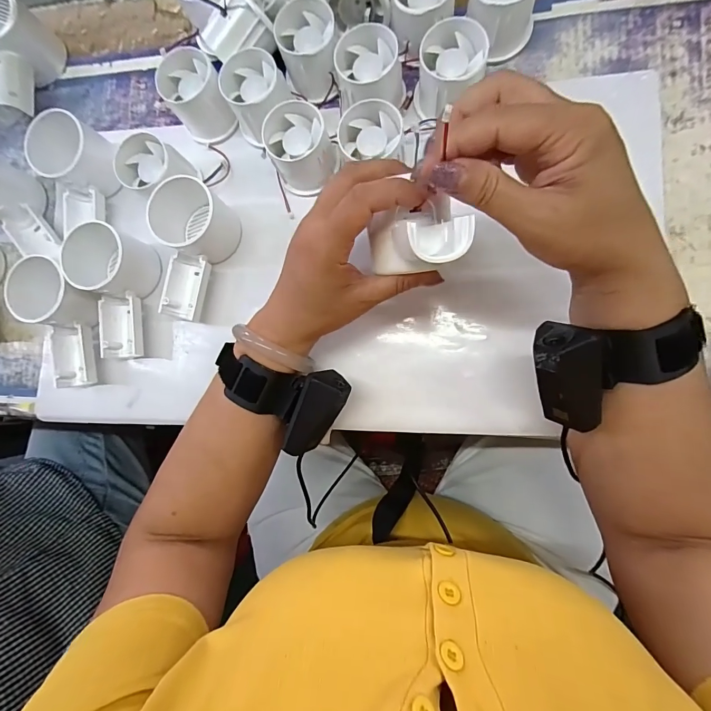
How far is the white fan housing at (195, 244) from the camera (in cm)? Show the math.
Opposite edges: (179, 175), (198, 321)
Actual size ≈ 12.9 cm
Size in the image = √((198 - 179)² + (321 - 175)²) = 147 px
Focal length ≈ 380 px
Depth = focal length · actual size / size in the image = 380 · 12.9 / 147 = 33.3 cm
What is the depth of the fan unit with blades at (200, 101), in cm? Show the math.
Opposite edges: (168, 52), (226, 139)
Actual size ≈ 9.5 cm
Size in the image = √((226 - 168)² + (139 - 52)²) = 105 px
Depth = focal length · actual size / size in the image = 380 · 9.5 / 105 = 34.4 cm
